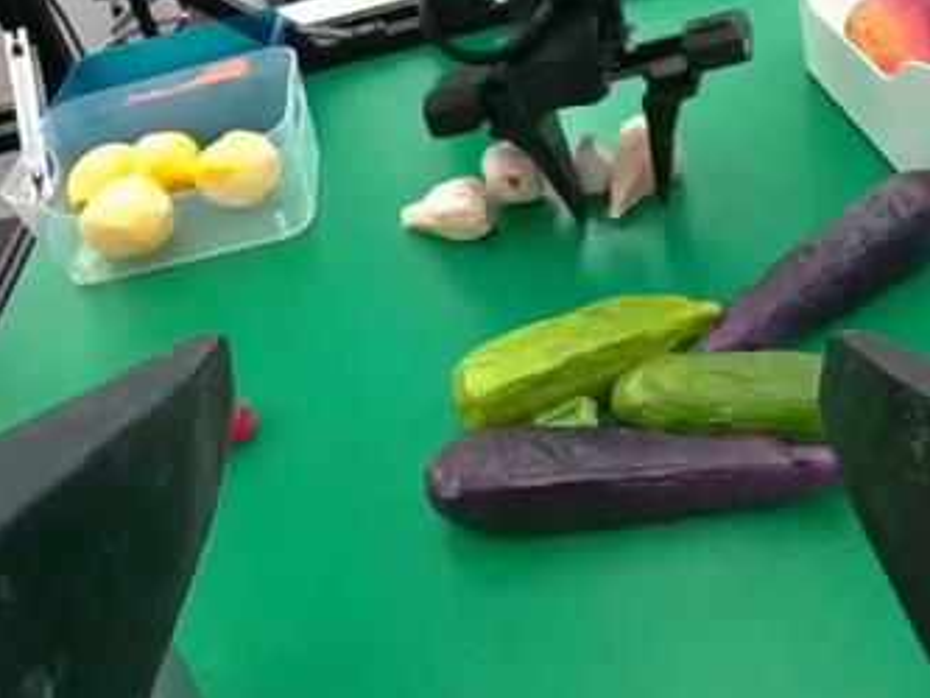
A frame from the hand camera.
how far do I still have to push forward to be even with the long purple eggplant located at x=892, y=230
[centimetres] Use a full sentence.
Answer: To be level with the long purple eggplant located at x=892, y=230, the gripper must still advance 31.8 centimetres.
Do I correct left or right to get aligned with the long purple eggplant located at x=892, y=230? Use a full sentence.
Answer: To center on the long purple eggplant located at x=892, y=230, the arm must translate right.
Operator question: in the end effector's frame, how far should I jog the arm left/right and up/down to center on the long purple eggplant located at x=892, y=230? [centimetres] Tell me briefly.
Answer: Go 20.0 centimetres right and 10.1 centimetres down.
